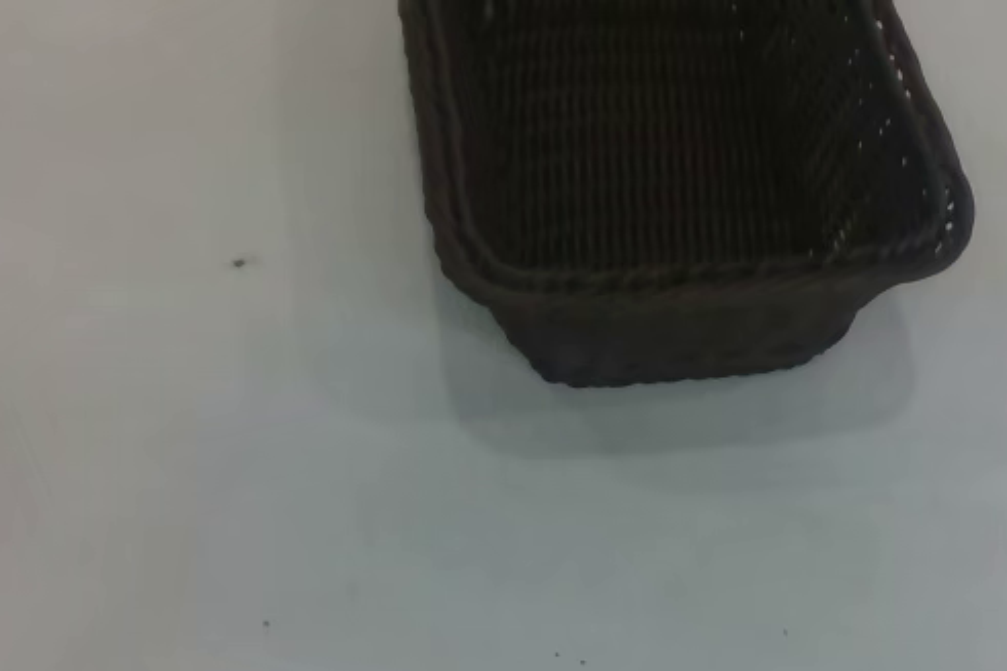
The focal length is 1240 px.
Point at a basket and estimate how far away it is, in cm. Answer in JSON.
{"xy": [673, 187], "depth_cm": 57.6}
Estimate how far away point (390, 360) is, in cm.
52.4
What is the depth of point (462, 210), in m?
0.436
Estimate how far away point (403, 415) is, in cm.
51.1
